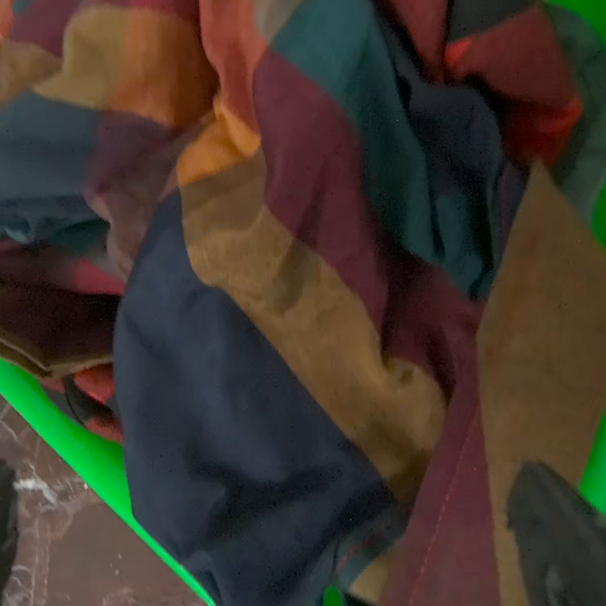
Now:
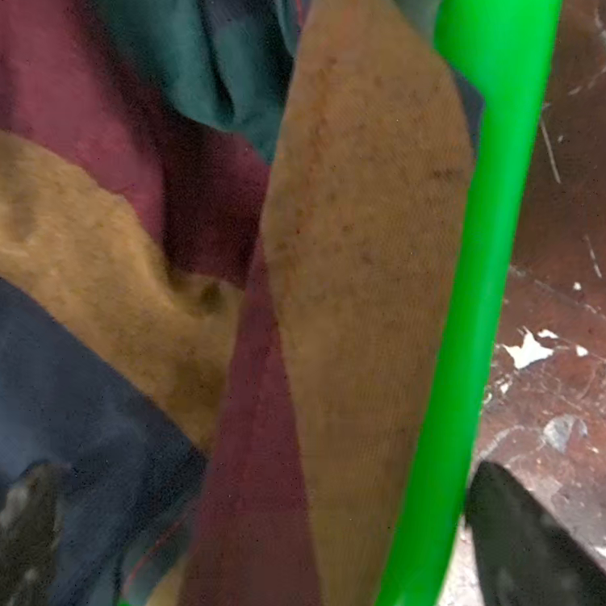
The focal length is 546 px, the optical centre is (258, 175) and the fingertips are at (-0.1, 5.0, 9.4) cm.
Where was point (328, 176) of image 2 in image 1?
[526, 314]
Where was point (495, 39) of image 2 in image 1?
out of view
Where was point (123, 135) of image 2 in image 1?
[369, 256]
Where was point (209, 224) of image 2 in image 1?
[410, 324]
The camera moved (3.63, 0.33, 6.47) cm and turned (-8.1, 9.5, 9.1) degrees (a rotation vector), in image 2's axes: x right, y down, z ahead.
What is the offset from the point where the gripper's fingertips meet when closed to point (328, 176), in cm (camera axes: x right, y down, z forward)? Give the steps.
In image 1: (526, 314)
Lens distortion: small
With the camera's turn undone = (526, 314) rotated by (8.1, -9.5, -9.1) degrees = (428, 195)
Disparity in x = 428 − 328 = 100 px
Pixels from centre = 428 − 258 = 170 px
Depth = (focal length × move right − pixels from centre × move ahead) ÷ disparity = (546 × 3.63 − 170 × 6.47) ÷ 100 = (1981.98 − 1099.9) ÷ 100 = 882.08 ÷ 100 = 8.8 cm
Right of the camera = (x − centre x) × depth ÷ focal length = (328 − 258) × 8.8 ÷ 546 = 1.1 cm
Down from the camera = (y − centre y) × depth ÷ focal length = (176 − 175) × 8.8 ÷ 546 = 0.0 cm
Offset = (right, down, depth) − fingertips = (1.1, 0.0, 8.8) − (-0.1, 5.0, 9.4) = (1.2, -5.0, -0.6) cm
Would closing now pinch that exact spot? no
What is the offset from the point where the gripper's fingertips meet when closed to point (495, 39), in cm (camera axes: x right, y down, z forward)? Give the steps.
In image 1: out of view, so can't triangulate
Estimated depth ≈ 8.9 cm
Right of the camera = (x − centre x) × depth ÷ focal length = (495 − 258) × 8.9 ÷ 546 = 3.9 cm
Down from the camera = (y − centre y) × depth ÷ focal length = (39 − 175) × 8.9 ÷ 546 = -2.2 cm
Offset = (right, down, depth) − fingertips = (3.9, -2.2, 8.9) − (-0.1, 5.0, 9.4) = (4.0, -7.2, -0.5) cm
Would closing now pinch that exact spot? no
